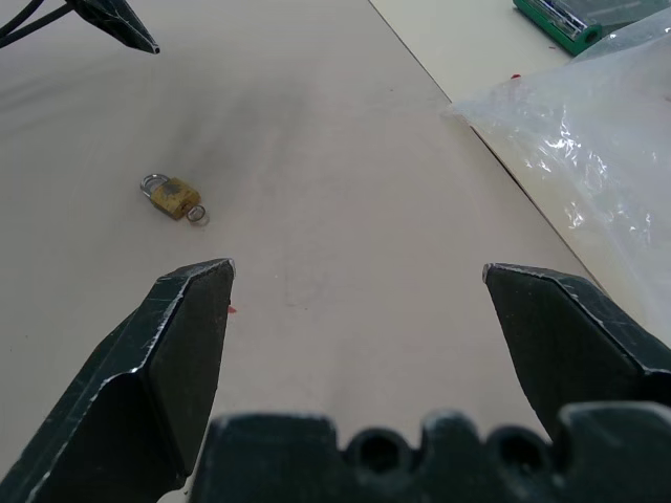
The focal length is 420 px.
What distance is the spot at pixel (197, 176) from the camera at? [cm] Answer in a sentence.
Answer:
From the lens, the spot at pixel (197, 176) is about 29.0 centimetres away.
Tell me how far into the scene the spot at pixel (220, 265) sits, measured from the camera. [cm] Answer in a sentence.
Answer:
The distance from the camera to the spot at pixel (220, 265) is 9.6 centimetres.
Which of the spot at pixel (326, 274) or the spot at pixel (485, 102) is the shorter distance from the camera? Answer in a sentence.
Answer:
Checking the spot at pixel (326, 274) against the spot at pixel (485, 102), the one with less depth is the spot at pixel (326, 274).
